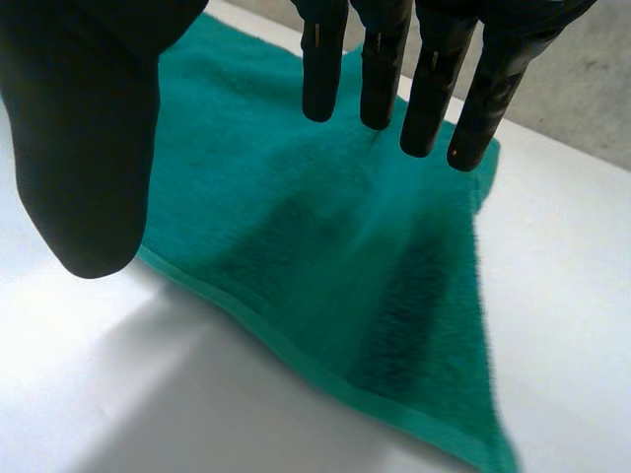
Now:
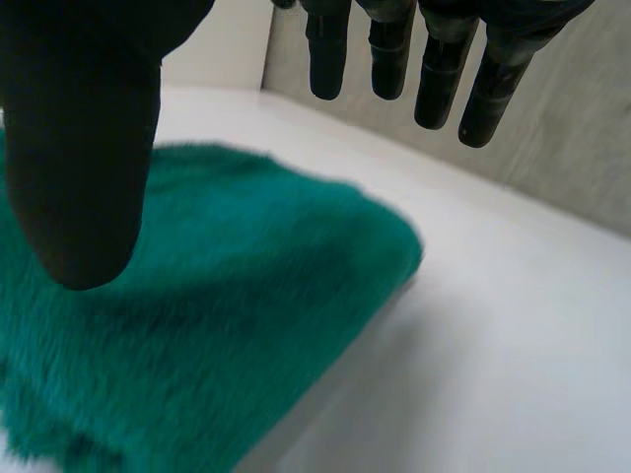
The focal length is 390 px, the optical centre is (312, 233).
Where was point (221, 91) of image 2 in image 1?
out of view
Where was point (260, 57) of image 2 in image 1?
out of view
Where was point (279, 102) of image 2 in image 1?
out of view
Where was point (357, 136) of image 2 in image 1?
out of view
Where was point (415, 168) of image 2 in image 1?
[232, 19]
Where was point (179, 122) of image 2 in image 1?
out of view
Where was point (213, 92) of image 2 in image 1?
out of view
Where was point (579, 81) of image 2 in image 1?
out of view
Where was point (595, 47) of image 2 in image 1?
out of view
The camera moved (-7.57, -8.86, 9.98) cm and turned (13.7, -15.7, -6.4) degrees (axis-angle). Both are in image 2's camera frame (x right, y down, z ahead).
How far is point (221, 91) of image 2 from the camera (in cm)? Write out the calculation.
Match in image 1: out of view, so can't triangulate
Estimated depth ≈ 79.0 cm
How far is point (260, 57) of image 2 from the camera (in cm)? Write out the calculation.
Match in image 1: out of view, so can't triangulate
Estimated depth ≈ 84.9 cm
